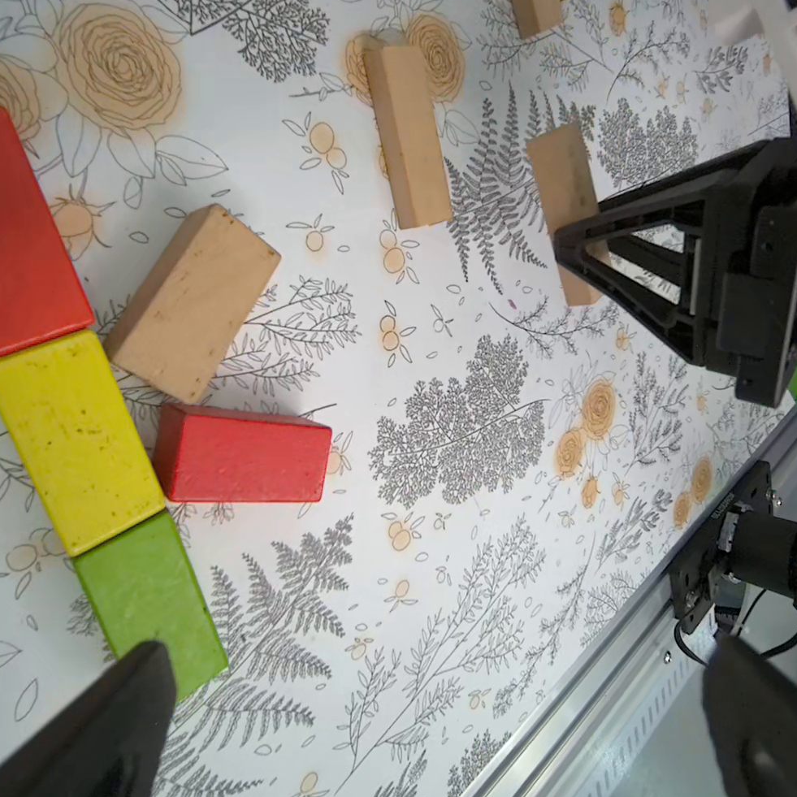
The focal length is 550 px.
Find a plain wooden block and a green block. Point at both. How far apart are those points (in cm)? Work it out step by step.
Plain wooden block: at (171, 339), depth ≈ 17.8 cm
Green block: at (138, 575), depth ≈ 17.5 cm
Gap across the image ≈ 7.2 cm
Depth gap = 17.8 − 17.5 = 0.3 cm
Straight-line distance = √(gap across the image² + depth gap²) = √(7.2² + 0.3²) = 7.2 cm
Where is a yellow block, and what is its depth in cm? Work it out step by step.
Pixel: (51, 386)
Opposite edges: (35, 346), (120, 531)
Size in the image = √((120 − 35)² + (531 − 346)²) = 204 px
Real size ≈ 5.8 cm
Distance = focal length × real size ÷ size in the image = 550 × 5.8 ÷ 204 = 15.6 cm
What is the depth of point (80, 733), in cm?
7.7
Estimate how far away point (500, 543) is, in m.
0.328
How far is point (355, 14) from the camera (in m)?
0.246
